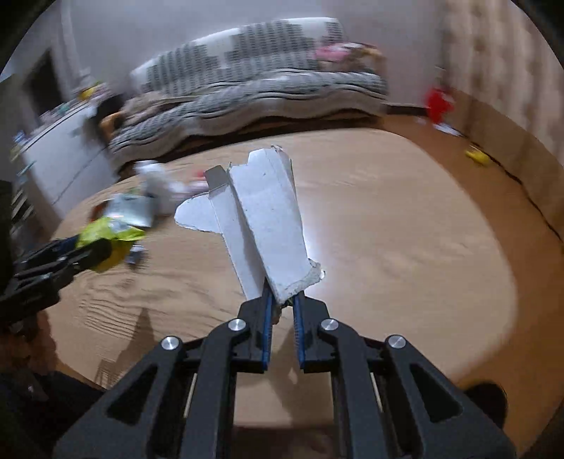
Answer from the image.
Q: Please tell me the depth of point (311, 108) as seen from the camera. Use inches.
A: 35.8
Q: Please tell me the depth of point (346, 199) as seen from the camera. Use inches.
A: 12.3
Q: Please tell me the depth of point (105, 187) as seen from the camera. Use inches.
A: 52.2
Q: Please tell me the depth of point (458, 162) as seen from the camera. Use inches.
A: 41.2
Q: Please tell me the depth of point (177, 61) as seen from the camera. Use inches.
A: 41.3
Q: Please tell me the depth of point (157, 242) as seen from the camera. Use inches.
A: 12.4
